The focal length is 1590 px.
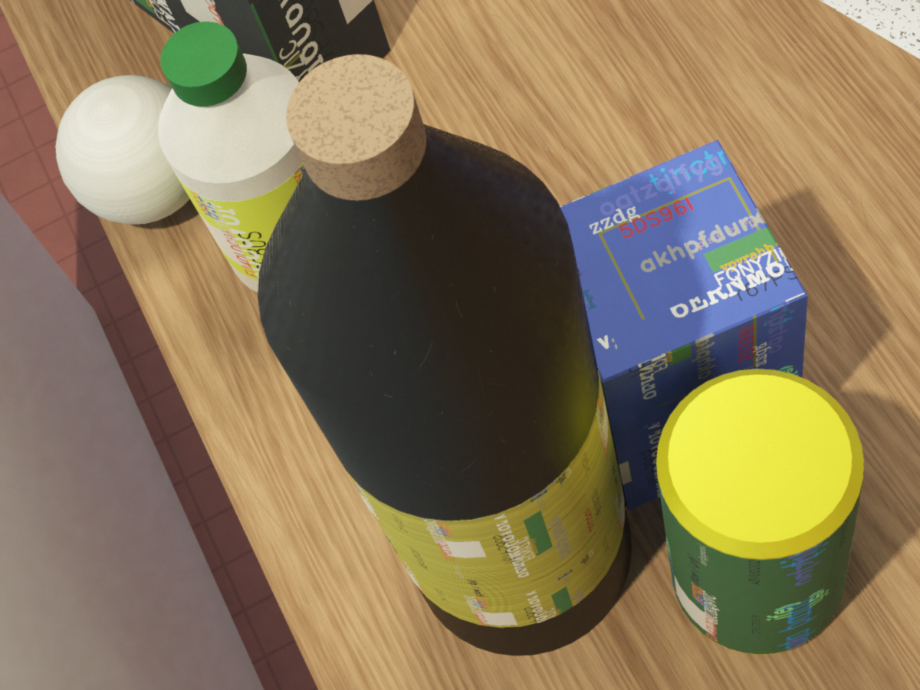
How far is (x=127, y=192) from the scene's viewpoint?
0.693m

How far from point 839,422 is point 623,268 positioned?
0.090 meters

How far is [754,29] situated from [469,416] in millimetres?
377

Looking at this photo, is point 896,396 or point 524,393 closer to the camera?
point 524,393

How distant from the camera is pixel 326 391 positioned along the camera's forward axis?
41.9 cm

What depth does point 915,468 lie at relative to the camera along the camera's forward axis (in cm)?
62.8

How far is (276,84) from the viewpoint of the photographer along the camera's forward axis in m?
0.624

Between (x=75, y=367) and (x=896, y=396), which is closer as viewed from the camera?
(x=896, y=396)

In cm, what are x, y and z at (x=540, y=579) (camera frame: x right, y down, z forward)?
(2.8, 8.1, 54.6)

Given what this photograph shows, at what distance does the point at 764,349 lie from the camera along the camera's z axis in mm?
556

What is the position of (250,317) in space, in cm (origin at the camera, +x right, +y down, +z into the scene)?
(-9.3, -1.2, 70.8)

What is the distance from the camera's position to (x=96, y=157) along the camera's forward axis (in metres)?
0.687

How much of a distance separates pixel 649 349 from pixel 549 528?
7.0 cm

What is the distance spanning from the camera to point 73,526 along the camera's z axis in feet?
3.275

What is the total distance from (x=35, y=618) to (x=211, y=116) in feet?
1.052

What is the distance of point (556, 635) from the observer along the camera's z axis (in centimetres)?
60.5

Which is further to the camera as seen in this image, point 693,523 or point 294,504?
point 294,504
